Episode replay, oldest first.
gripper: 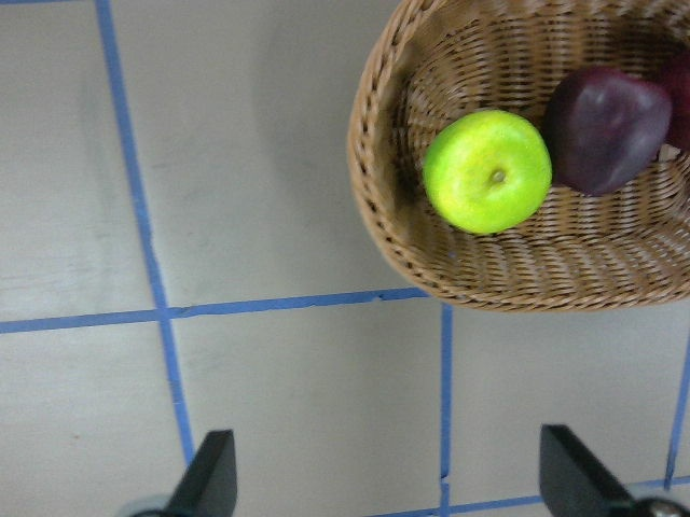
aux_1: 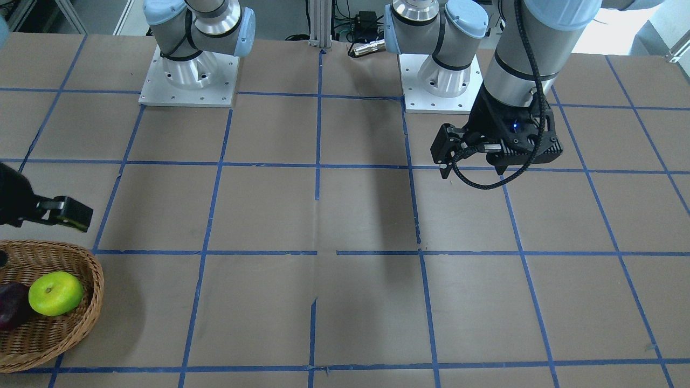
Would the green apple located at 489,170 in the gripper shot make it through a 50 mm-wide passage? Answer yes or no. no
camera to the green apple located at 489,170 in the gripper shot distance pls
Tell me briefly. Somewhere near 318 mm.
